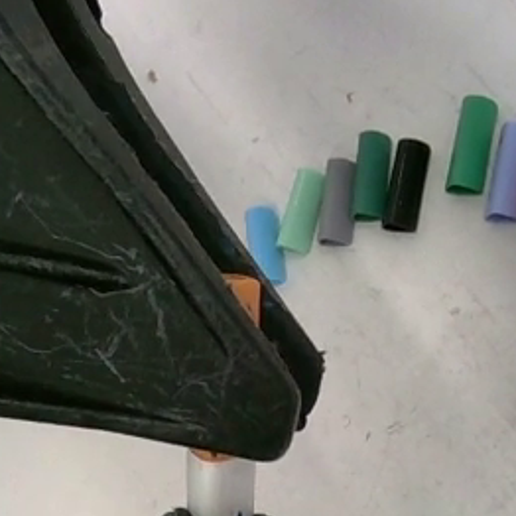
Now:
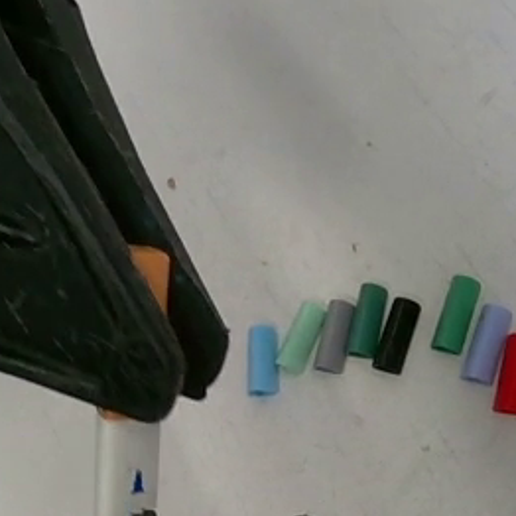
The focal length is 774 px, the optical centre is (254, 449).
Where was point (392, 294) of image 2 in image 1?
[395, 138]
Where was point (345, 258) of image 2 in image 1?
[341, 112]
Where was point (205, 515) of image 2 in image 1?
hidden
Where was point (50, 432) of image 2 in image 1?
hidden
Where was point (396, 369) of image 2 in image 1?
[410, 225]
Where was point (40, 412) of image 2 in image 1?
hidden
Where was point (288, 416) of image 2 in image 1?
[300, 304]
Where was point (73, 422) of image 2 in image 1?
hidden
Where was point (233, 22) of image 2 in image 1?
out of view
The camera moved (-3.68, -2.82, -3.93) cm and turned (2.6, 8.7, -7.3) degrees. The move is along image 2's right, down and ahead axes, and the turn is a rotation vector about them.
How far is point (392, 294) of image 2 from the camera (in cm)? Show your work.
Same point in image 1: (395, 138)
Lens distortion: small
With the camera's turn undone = (395, 138) rotated by (-2.6, -8.7, 7.3) degrees = (310, 196)
Shift in y = 196 - 294 = -98 px
Pixels from centre = 196 - 449 = -253 px
Depth = (focal length * move down - pixels from centre * move ahead) / shift = (774 * (-2.82) - (-253) * (-3.93)) / (-98) = (-2182.68 - 994.29) / (-98) = -3176.97 / (-98) = 32.4 cm
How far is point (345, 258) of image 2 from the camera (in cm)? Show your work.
Same point in image 1: (341, 112)
Lens distortion: small
With the camera's turn undone = (341, 112) rotated by (-2.6, -8.7, 7.3) degrees = (262, 162)
Shift in y = 162 - 258 = -96 px
Pixels from centre = 162 - 449 = -287 px
Depth = (focal length * move down - pixels from centre * move ahead) / shift = (774 * (-2.82) - (-287) * (-3.93)) / (-96) = (-2182.68 - 1127.91) / (-96) = -3310.59 / (-96) = 34.5 cm
